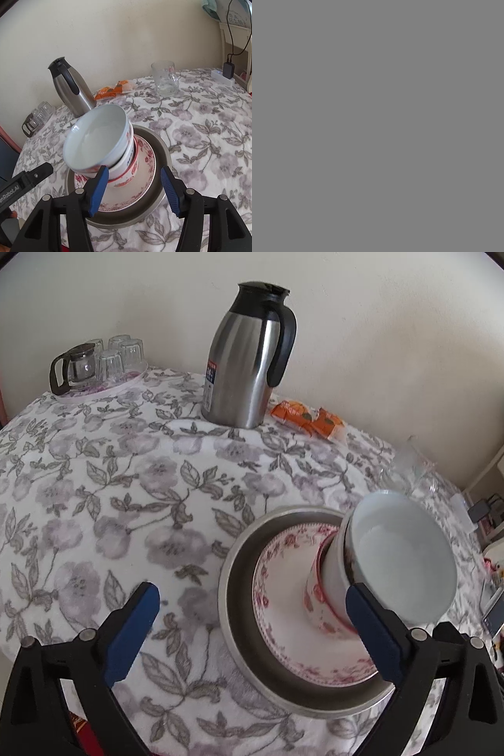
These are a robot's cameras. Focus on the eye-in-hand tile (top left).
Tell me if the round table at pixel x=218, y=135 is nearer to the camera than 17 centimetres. Nope.
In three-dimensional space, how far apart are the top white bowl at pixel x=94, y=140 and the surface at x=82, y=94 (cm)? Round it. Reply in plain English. My estimate is 33 centimetres.
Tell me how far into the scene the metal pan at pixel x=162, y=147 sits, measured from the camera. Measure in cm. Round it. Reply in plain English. 21 centimetres from the camera.
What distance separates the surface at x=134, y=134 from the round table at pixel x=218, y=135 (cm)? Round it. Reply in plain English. Around 21 centimetres.
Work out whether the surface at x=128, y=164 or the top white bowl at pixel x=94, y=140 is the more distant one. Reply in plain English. Probably the top white bowl at pixel x=94, y=140.
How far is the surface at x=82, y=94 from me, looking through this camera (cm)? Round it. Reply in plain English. I'd say 46 centimetres.
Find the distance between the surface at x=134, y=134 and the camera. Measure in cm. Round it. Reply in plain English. Maybe 26 centimetres.
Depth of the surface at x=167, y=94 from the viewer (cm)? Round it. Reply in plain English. Roughly 39 centimetres.
